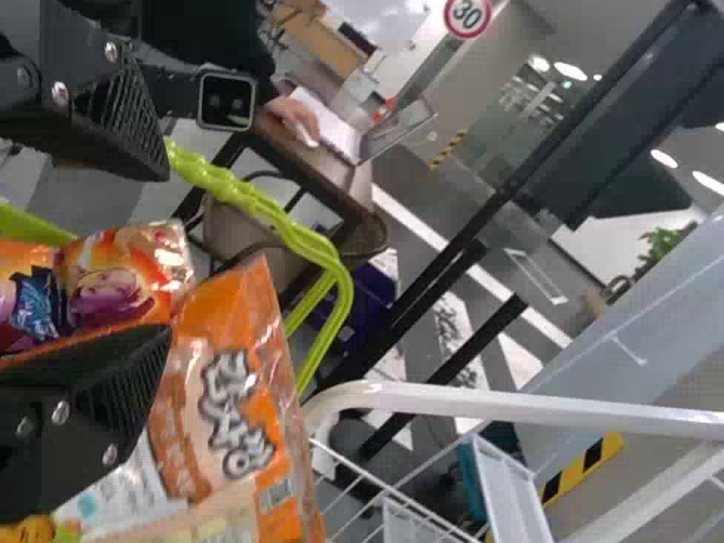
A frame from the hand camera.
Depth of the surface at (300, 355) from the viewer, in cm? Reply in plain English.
The surface at (300, 355) appears at a camera distance of 257.2 centimeters.

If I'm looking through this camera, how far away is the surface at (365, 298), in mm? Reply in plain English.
Along the camera's viewing axis, the surface at (365, 298) is 2690 millimeters out.

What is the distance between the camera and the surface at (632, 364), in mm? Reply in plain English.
The estimated depth of the surface at (632, 364) from the camera is 1898 millimeters.

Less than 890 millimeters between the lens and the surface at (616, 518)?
yes

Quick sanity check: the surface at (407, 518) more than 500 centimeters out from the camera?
no

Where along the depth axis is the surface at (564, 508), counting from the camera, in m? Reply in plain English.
From where the picture was taken, the surface at (564, 508) is about 1.921 meters away.

